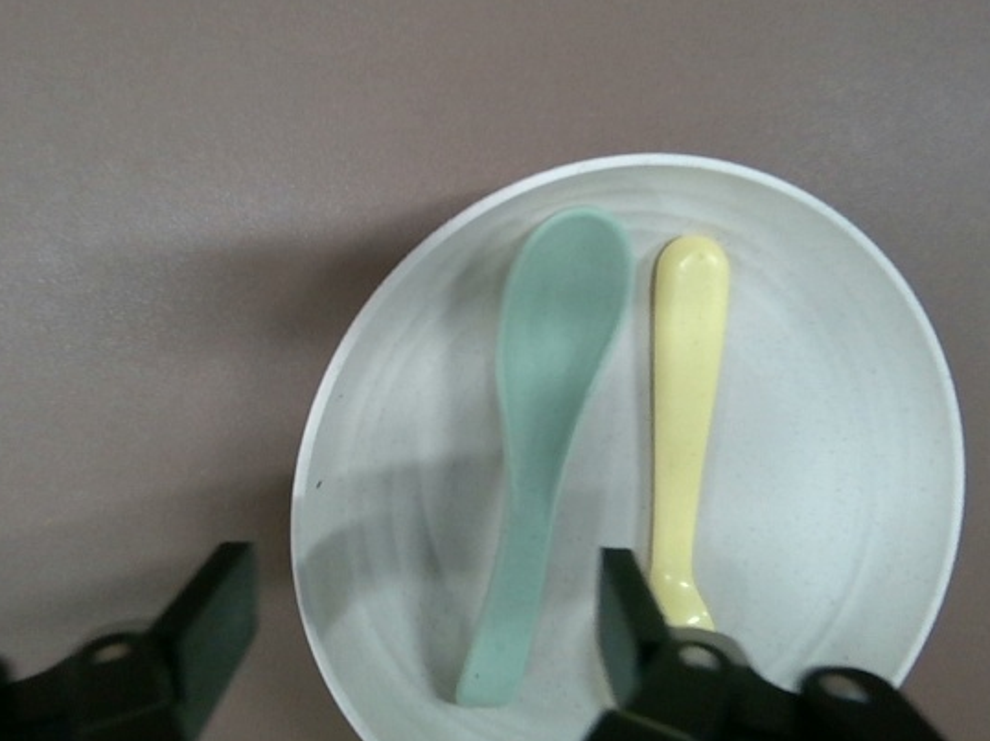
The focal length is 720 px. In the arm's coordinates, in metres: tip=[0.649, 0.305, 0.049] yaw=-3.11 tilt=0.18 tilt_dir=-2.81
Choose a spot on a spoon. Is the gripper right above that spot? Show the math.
Spoon: pixel (554, 376)
Where the gripper would land: (408, 529)
Gap right in the picture ≈ 0.041 m
Gap up in the picture ≈ 0.046 m
Picture right, in the arm's axes = (cos(yaw), sin(yaw)) = (cos(-3.11), sin(-3.11)) = (-1.000, -0.032)
Picture up, in the arm's axes = (-sin(yaw), cos(yaw)) = (0.032, -1.000)
Move = gap right · picture right + gap up · picture up = 0.041 · (-1.000, -0.032) + 0.046 · (0.032, -1.000) = (-0.040, -0.047) m
Target = tip + move = (0.649, 0.305) + (-0.040, -0.047) = (0.609, 0.258) m
Length of the move = √((-0.040)² + (-0.047)²) = 0.062 m
Lined up (within 0.02 m)? 0.062 ≥ 0.02, so no
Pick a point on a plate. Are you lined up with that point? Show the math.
Plate: pixel (834, 431)
Where the gripper would land: (408, 529)
Gap right in the picture ≈ 0.139 m
Gap up in the picture ≈ 0.023 m
Picture right, in the arm's axes = (cos(yaw), sin(yaw)) = (cos(-3.11), sin(-3.11)) = (-1.000, -0.032)
Picture up, in the arm's axes = (-sin(yaw), cos(yaw)) = (0.032, -1.000)
Move = gap right · picture right + gap up · picture up = 0.139 · (-1.000, -0.032) + 0.023 · (0.032, -1.000) = (-0.138, -0.027) m
Target = tip + move = (0.649, 0.305) + (-0.138, -0.027) = (0.511, 0.278) m
Length of the move = √((-0.138)² + (-0.027)²) = 0.141 m
Lined up (within 0.02 m)? 0.141 ≥ 0.02, so no
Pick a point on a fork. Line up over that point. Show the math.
Fork: pixel (692, 412)
Where the gripper would land: (408, 529)
Gap right in the picture ≈ 0.087 m
Gap up in the picture ≈ 0.032 m
Picture right, in the arm's axes = (cos(yaw), sin(yaw)) = (cos(-3.11), sin(-3.11)) = (-1.000, -0.032)
Picture up, in the arm's axes = (-sin(yaw), cos(yaw)) = (0.032, -1.000)
Move = gap right · picture right + gap up · picture up = 0.087 · (-1.000, -0.032) + 0.032 · (0.032, -1.000) = (-0.086, -0.035) m
Target = tip + move = (0.649, 0.305) + (-0.086, -0.035) = (0.563, 0.270) m
Length of the move = √((-0.086)² + (-0.035)²) = 0.093 m
Lined up already (within 0.02 m)? 0.093 ≥ 0.02, so no
